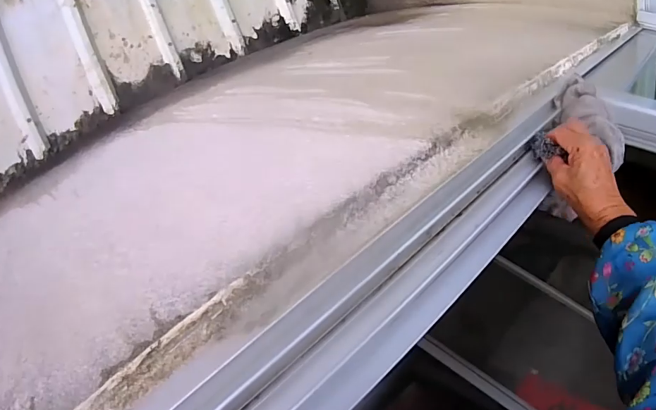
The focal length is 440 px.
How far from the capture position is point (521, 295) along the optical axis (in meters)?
1.839

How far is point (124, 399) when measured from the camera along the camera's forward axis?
0.220 metres

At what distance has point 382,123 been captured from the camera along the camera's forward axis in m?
0.439

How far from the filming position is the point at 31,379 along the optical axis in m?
0.230

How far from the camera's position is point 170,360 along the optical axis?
0.791ft

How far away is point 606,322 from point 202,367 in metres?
0.341

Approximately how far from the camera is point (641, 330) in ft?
0.931

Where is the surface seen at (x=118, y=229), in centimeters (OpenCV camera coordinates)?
(-20.0, 1.6, 38.3)

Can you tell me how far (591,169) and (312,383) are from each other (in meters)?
0.340

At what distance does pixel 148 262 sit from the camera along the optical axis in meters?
0.314

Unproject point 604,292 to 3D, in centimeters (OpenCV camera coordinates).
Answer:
(25.3, 7.0, 33.6)

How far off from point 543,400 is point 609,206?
1.740 metres

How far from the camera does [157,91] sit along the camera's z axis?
118.2 cm

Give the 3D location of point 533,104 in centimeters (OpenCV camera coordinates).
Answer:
(24.6, -13.2, 48.4)

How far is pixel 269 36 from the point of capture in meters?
1.393
